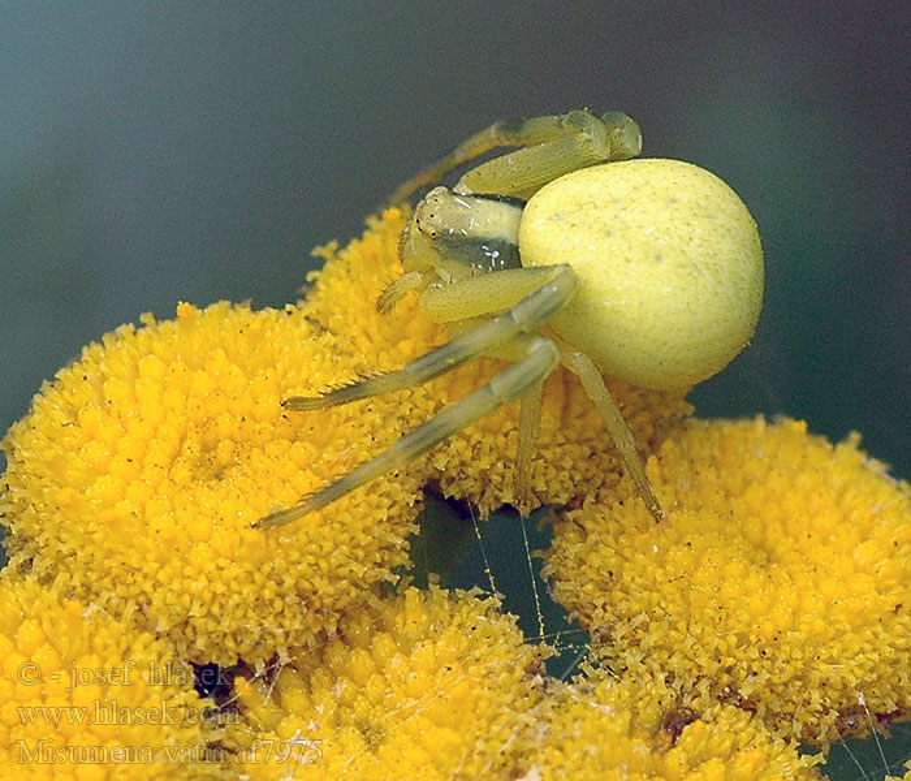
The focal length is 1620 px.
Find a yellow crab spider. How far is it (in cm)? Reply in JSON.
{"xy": [565, 283], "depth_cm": 4.1}
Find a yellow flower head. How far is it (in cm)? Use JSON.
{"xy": [496, 432], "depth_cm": 4.3}
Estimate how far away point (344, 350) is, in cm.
4.3
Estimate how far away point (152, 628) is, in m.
0.038
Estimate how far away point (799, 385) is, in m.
0.056
